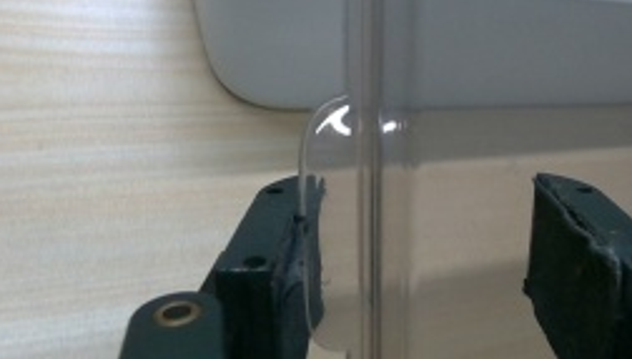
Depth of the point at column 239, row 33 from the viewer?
about 212 millimeters

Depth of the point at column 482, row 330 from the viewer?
about 202 millimeters

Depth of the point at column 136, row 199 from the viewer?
about 201 millimeters

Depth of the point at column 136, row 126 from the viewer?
about 219 millimeters

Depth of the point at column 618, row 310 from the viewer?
about 65 millimeters

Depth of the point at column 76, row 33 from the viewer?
about 240 millimeters

